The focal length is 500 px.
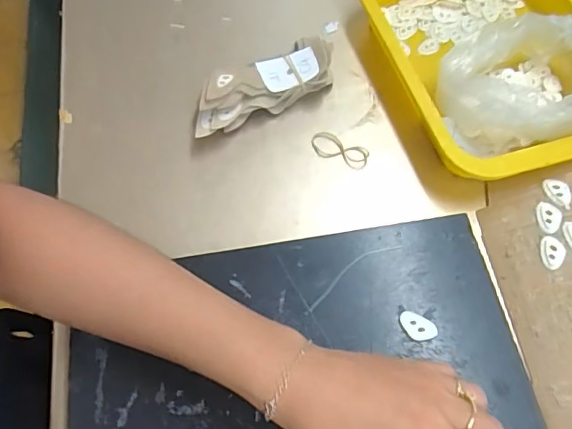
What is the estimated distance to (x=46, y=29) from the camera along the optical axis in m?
1.373

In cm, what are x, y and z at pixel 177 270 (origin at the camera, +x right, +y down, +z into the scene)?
(-6.6, 3.4, 30.7)

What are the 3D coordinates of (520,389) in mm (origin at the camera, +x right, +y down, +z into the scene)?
(155, 116, 333)

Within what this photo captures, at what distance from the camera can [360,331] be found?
0.351 metres

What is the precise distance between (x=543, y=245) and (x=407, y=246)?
10.6 cm

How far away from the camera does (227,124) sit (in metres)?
0.437

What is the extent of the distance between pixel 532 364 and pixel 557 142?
0.174 m

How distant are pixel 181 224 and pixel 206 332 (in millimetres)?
158

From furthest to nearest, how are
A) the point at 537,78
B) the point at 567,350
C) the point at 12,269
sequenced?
the point at 537,78 → the point at 567,350 → the point at 12,269

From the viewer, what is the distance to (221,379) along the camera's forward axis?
28.3cm

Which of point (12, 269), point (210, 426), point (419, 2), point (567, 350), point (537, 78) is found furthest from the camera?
point (419, 2)

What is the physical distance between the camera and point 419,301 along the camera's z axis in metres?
0.360

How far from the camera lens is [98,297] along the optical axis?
0.290 metres

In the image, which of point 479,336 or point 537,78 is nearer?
point 479,336

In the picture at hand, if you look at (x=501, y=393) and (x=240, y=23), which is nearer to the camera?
(x=501, y=393)

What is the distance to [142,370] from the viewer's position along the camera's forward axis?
34.1cm

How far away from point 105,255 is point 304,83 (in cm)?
24.2

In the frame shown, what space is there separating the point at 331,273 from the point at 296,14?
288 millimetres

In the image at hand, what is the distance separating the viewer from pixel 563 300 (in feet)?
1.209

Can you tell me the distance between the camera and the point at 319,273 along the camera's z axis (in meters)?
0.370

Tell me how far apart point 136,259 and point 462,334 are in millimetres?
225

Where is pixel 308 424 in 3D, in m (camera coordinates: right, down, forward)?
(0.012, 0.111, 0.265)

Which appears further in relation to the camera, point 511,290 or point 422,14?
point 422,14
